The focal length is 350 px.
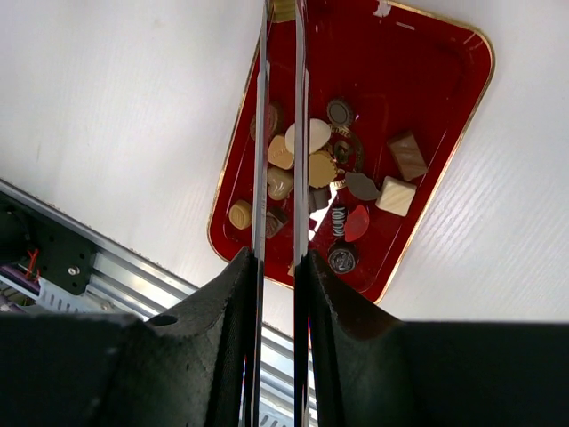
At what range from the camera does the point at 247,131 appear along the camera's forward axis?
11.64 inches

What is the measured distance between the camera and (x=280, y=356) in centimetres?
36.2

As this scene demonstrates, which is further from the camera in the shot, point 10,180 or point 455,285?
point 10,180

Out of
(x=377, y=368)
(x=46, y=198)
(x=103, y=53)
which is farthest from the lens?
(x=46, y=198)

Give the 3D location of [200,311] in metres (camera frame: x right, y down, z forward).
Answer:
(-0.020, 0.023, 0.080)

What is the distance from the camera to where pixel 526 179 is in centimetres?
26.6

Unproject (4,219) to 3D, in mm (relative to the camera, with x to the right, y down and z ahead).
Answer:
(-293, 6, 359)

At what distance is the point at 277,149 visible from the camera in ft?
0.947

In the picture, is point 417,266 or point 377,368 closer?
point 377,368

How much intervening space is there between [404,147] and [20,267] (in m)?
0.441

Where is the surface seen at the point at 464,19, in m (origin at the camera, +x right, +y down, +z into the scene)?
(0.127, -0.138, 0.245)

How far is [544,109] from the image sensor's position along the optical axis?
251 millimetres

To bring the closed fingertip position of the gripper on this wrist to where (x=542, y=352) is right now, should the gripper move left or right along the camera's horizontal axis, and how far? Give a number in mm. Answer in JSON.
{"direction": "right", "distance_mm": 27}

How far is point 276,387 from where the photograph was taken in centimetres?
37.4

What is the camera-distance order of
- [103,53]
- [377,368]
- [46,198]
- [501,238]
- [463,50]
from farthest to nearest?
[46,198] > [103,53] > [501,238] > [463,50] > [377,368]

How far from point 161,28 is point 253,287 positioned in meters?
0.282

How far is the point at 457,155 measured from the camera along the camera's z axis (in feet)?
0.892

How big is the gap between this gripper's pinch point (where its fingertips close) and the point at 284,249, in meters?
0.174

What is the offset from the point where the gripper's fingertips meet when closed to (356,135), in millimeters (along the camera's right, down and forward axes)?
(60, -81, 133)

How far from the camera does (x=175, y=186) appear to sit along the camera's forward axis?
334mm

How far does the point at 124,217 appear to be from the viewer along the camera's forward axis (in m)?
0.358

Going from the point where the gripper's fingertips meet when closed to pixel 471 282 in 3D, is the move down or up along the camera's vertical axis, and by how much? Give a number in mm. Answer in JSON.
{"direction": "down", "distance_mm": 42}

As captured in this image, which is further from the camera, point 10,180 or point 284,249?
point 10,180

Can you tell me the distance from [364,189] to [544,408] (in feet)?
0.844

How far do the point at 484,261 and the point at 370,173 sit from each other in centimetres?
12.3

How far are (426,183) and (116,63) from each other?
11.38 inches

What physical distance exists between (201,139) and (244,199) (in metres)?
0.067
